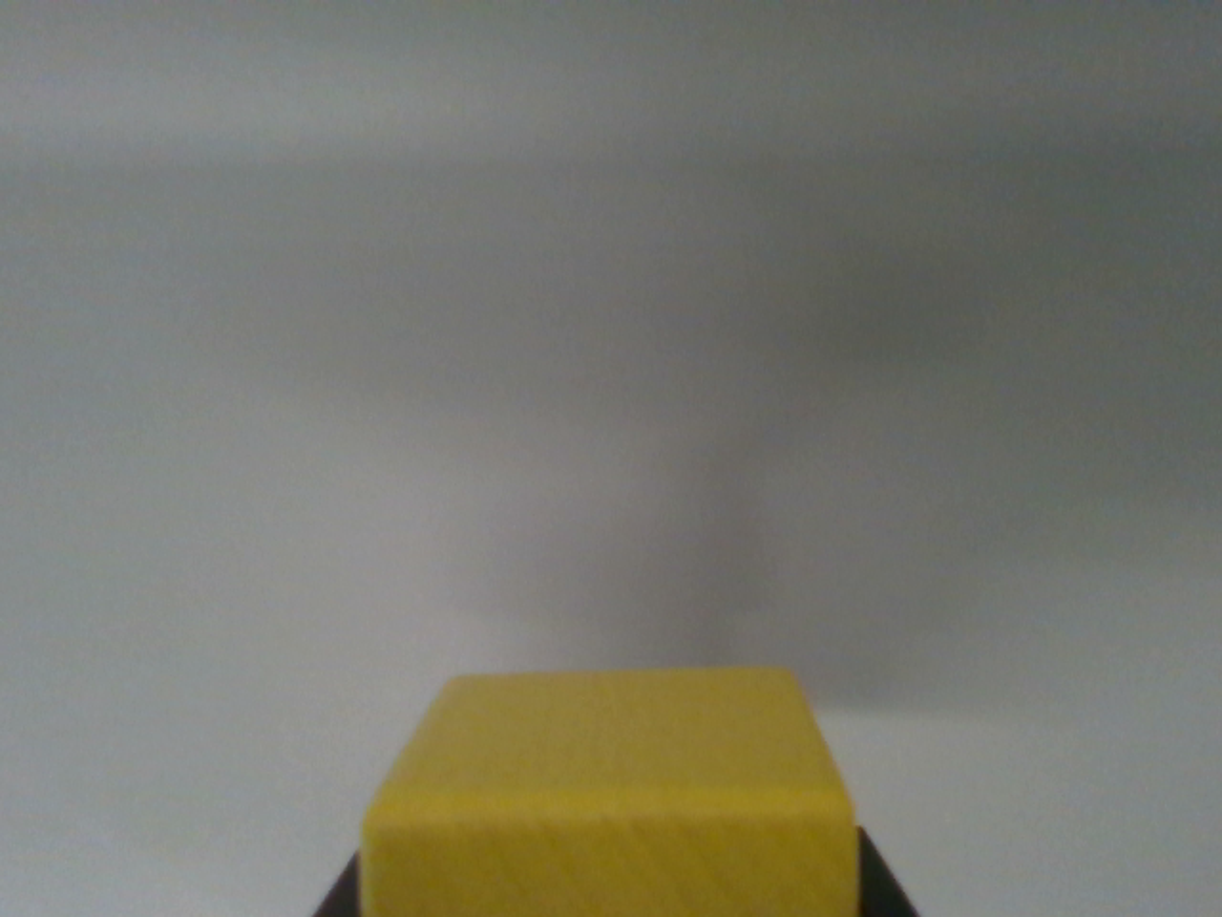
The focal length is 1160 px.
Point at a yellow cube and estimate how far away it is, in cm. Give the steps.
Location: (669, 791)
Endpoints: (379, 792), (844, 792)
Size in pixels = 844 - 379 = 465 px
True size ~ 4.0 cm
Depth = focal length * true size / size in pixels = 1160 * 4.0 / 465 = 10.0 cm
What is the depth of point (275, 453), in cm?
18.5
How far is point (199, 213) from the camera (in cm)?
18.2
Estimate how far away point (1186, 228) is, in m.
0.17
